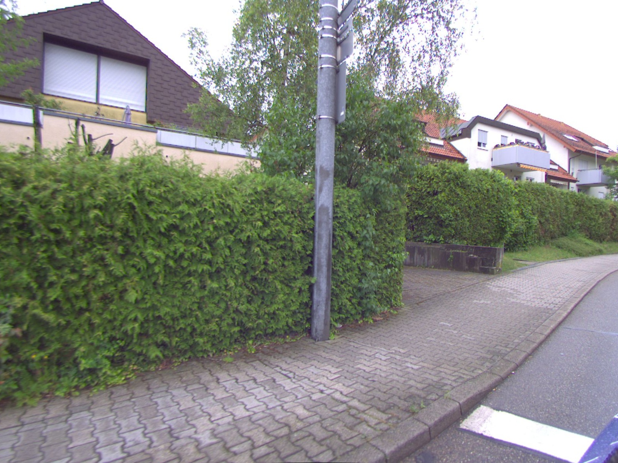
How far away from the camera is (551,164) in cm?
3355

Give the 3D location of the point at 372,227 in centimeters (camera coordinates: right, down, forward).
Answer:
(95, -6, 573)

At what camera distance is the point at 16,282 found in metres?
3.01

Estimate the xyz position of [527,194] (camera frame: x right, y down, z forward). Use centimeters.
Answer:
(1031, -168, 1785)

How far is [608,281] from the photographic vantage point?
35.1ft

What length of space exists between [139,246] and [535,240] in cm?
1905

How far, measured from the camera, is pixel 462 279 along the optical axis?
970 cm

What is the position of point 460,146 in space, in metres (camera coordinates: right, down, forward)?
(10.94, -5.90, 27.35)

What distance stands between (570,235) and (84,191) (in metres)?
25.0

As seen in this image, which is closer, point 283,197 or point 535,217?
point 283,197

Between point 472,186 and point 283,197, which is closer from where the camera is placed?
point 283,197

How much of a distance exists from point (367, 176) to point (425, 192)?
8023mm

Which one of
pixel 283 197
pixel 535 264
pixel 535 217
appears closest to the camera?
pixel 283 197

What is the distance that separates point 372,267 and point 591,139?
4664 centimetres

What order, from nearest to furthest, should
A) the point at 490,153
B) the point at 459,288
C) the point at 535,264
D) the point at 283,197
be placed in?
the point at 283,197
the point at 459,288
the point at 535,264
the point at 490,153

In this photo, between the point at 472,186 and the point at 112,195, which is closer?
the point at 112,195

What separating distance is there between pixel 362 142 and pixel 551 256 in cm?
1426

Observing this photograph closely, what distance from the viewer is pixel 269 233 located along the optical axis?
4.42 m

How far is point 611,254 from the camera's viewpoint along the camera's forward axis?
20787mm

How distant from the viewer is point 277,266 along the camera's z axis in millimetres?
4591

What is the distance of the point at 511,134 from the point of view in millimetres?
29383

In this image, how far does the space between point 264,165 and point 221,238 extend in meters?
1.87

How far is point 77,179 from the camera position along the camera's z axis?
3.24m
